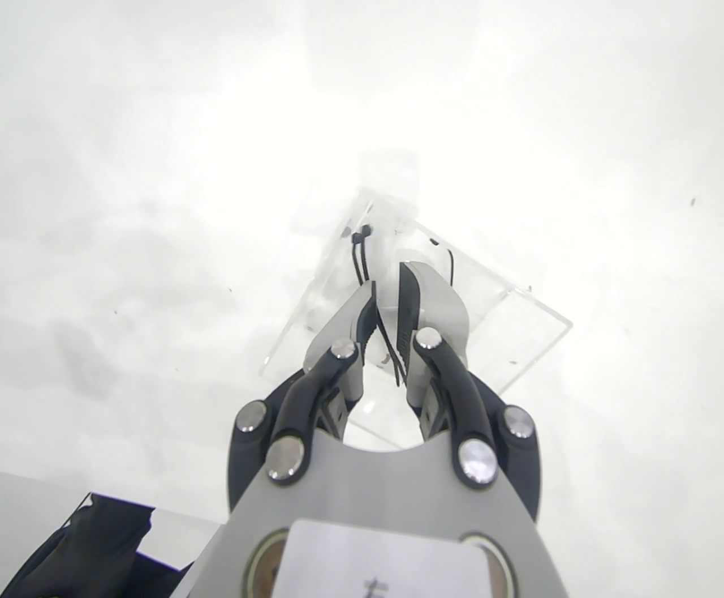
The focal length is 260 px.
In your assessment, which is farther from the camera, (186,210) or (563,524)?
(563,524)

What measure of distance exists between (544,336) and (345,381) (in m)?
0.120

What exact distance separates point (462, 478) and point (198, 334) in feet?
0.548

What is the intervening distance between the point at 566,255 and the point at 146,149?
213 mm

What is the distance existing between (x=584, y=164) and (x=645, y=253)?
0.181 feet

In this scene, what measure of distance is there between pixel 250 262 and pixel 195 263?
0.032 meters

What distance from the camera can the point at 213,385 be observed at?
0.169 metres

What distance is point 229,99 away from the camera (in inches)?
4.46

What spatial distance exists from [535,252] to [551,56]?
80 mm

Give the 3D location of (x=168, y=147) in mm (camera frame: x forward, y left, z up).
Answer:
(122, 104, 64)

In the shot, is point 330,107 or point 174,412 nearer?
point 330,107

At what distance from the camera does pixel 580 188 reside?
11.6cm

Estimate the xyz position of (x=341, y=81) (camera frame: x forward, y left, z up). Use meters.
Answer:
(0.108, 0.018, 0.085)

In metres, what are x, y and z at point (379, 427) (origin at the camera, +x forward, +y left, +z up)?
(0.172, 0.003, -0.101)

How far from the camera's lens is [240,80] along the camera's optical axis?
11.1cm

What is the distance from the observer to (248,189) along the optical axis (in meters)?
0.126

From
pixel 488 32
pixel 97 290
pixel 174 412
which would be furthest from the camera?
pixel 174 412

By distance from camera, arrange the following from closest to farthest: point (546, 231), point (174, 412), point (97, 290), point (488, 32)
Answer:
point (488, 32) → point (546, 231) → point (97, 290) → point (174, 412)

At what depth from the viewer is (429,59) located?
104 millimetres

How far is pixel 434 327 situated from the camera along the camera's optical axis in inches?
3.49

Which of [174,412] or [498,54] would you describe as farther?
[174,412]

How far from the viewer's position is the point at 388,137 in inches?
4.49

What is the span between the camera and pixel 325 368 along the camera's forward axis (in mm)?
78
